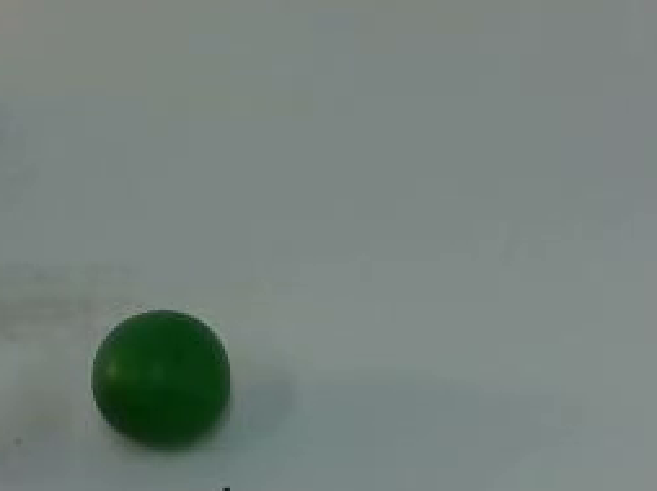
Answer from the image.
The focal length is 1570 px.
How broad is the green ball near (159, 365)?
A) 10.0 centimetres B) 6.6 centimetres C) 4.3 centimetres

C) 4.3 centimetres

